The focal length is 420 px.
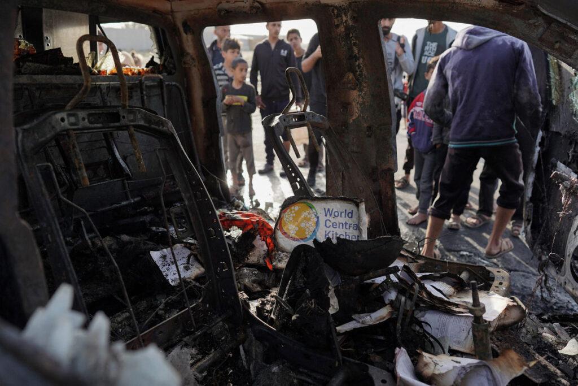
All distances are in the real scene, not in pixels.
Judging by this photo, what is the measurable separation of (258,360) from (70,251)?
1.76 meters

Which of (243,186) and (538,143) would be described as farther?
(243,186)

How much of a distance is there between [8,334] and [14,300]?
52cm

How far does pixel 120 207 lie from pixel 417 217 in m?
3.34

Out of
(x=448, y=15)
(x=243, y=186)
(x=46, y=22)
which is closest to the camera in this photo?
(x=448, y=15)

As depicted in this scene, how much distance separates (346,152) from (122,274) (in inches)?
75.7

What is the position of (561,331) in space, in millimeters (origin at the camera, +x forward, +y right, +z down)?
(2932, 1883, 954)

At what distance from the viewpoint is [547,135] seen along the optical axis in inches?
123

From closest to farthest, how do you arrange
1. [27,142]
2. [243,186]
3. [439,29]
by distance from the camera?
[27,142], [439,29], [243,186]

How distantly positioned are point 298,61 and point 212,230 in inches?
201

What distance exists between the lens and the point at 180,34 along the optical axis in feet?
13.9

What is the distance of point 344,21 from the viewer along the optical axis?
336 centimetres

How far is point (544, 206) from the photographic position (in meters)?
3.20

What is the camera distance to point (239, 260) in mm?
3275

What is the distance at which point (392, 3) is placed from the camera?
3.06 metres

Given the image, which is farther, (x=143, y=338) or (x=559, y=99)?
(x=559, y=99)

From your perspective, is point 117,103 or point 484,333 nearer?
point 484,333

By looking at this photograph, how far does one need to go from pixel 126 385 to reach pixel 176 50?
4.06 metres

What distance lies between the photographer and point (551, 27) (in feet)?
7.60

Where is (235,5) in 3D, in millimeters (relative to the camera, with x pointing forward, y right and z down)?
(3721, -467, -1641)

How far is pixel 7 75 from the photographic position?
1207mm

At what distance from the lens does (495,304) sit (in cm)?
251

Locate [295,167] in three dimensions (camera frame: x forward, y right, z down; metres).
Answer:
(3.05, 0.05, -0.19)
